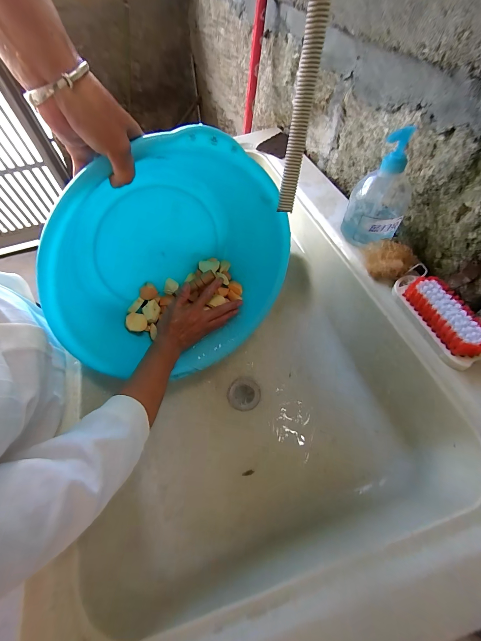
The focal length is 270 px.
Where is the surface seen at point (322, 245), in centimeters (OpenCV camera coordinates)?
(16.7, -15.5, 55.4)

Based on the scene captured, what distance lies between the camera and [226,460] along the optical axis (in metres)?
0.49

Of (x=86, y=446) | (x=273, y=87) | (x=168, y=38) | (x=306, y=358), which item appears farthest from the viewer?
(x=168, y=38)

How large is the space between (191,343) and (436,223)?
0.42 metres

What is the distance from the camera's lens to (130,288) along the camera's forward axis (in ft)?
1.55

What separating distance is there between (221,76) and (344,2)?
735 mm

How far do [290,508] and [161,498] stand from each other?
20.8cm

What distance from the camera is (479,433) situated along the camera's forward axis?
0.32 meters

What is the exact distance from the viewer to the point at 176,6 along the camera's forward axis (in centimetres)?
105.8

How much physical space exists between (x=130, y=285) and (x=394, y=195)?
1.577 ft

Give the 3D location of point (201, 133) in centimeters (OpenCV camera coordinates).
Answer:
(-4.4, -20.4, 28.1)

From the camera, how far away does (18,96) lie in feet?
3.31

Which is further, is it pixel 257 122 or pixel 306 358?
pixel 257 122

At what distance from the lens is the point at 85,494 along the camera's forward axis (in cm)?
22.6

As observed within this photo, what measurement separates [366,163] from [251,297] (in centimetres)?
32.8

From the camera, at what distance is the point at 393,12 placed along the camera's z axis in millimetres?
332

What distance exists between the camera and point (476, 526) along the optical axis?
272 mm

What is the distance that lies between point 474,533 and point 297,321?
392mm

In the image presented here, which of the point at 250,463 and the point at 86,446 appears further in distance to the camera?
the point at 250,463

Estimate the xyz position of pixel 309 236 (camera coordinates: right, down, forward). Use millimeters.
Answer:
(142, -178, 562)

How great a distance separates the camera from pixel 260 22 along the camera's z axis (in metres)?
0.55

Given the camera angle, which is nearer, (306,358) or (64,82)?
(64,82)

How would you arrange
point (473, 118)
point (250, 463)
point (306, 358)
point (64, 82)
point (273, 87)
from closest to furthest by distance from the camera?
point (64, 82)
point (473, 118)
point (250, 463)
point (306, 358)
point (273, 87)
